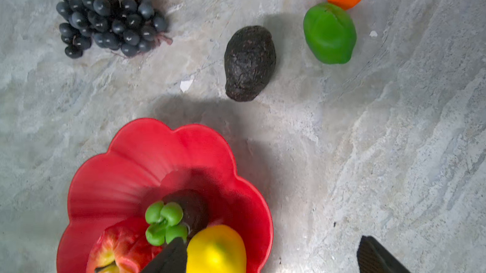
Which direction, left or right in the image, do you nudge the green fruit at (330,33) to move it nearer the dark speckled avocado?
left
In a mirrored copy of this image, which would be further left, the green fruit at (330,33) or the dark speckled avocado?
the green fruit
